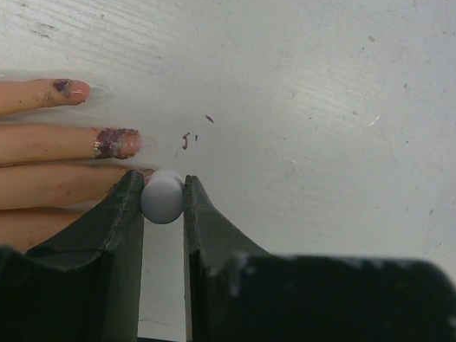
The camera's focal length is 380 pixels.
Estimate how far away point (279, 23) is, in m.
0.19
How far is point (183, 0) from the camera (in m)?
0.18
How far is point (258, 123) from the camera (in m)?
0.20
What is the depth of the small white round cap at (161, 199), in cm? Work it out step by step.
Physical size ≈ 1.9 cm
Edge pixels: (160, 223), (163, 169)
Size in the image = √((163 - 160)² + (223 - 169)²) = 54 px
Distance from the camera = focal length · physical size / size in the image = 380 · 1.9 / 54 = 13.4 cm
